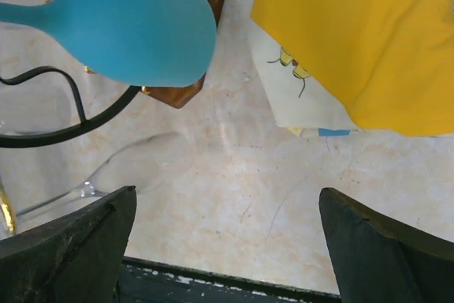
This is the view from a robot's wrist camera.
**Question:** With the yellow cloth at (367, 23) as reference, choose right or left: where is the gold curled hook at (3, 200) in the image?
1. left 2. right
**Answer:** 1

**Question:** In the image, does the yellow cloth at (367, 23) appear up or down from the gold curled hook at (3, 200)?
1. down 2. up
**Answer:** 2

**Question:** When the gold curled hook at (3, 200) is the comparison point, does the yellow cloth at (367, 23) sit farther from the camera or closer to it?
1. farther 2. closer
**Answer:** 1

